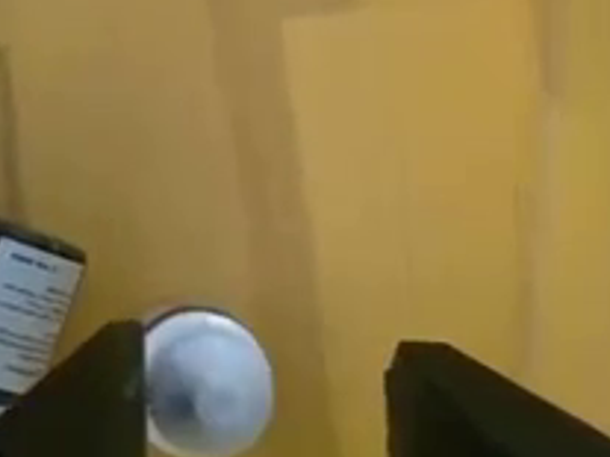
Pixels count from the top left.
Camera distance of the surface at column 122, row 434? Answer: about 81 mm
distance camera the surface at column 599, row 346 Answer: about 160 mm
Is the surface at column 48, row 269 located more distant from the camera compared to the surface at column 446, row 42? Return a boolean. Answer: false
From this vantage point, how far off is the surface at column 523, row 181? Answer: about 163 mm
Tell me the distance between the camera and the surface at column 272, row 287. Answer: about 153 mm
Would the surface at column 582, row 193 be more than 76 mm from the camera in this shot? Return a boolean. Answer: true
